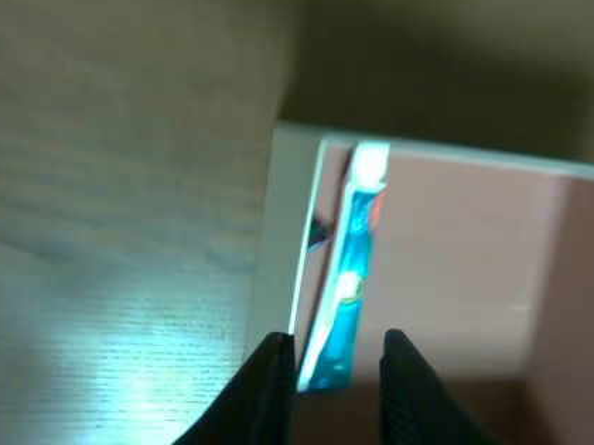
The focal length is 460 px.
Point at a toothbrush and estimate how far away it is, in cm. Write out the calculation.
Position in the image: (324, 373)
Endpoints: (322, 389), (371, 142)
Span in the image = √((371 − 322)² + (389 − 142)²) = 252 px
Actual span ≈ 14.2 cm
Depth = focal length × actual span / span in the image = 460 × 14.2 / 252 = 25.9 cm
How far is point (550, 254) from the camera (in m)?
0.30
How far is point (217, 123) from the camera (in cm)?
23.3
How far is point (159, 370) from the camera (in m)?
0.25
